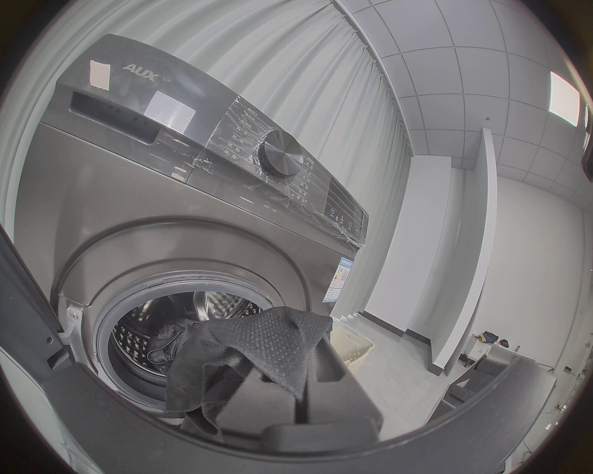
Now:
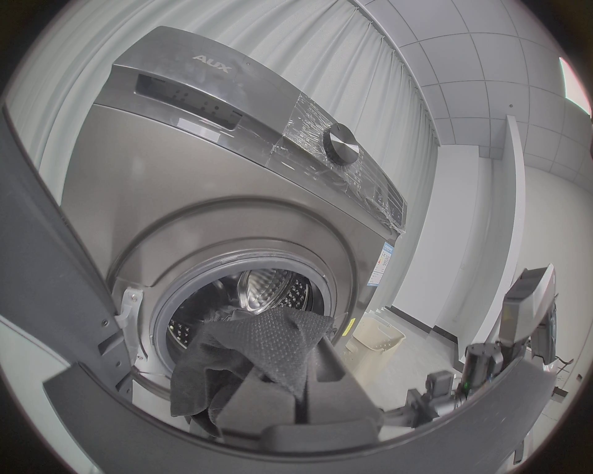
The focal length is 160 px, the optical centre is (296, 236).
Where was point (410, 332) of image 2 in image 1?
[382, 337]
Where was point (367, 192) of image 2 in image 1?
[315, 206]
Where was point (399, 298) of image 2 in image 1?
[372, 303]
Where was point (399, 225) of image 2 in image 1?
[358, 239]
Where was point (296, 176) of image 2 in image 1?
[224, 192]
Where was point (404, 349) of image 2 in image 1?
[377, 354]
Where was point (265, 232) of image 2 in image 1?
[192, 253]
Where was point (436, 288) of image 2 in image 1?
[407, 293]
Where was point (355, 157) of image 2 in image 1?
[298, 168]
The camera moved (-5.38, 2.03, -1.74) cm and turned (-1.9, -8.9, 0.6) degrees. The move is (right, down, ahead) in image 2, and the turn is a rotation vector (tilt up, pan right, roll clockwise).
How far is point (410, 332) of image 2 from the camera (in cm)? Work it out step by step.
Same point in image 1: (382, 337)
Lens distortion: too large to triangulate
Estimated depth ~ 147.6 cm
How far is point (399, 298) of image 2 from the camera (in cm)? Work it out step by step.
Same point in image 1: (372, 303)
Lens distortion: too large to triangulate
Estimated depth ~ 202.7 cm
